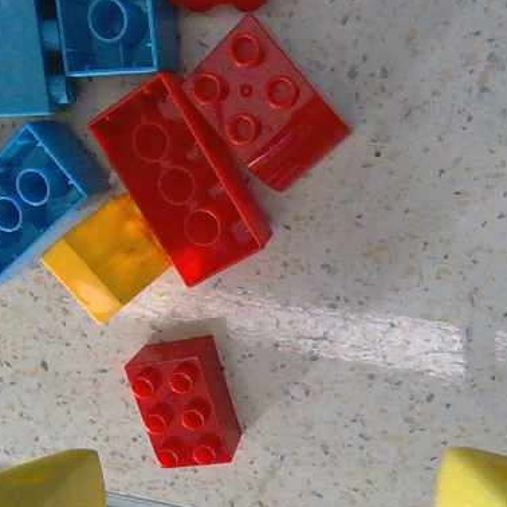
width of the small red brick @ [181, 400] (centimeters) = 4
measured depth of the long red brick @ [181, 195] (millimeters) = 173
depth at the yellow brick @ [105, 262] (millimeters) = 180
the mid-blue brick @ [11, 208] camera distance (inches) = 8
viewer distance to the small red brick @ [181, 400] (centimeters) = 20
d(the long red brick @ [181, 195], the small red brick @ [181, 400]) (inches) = 3
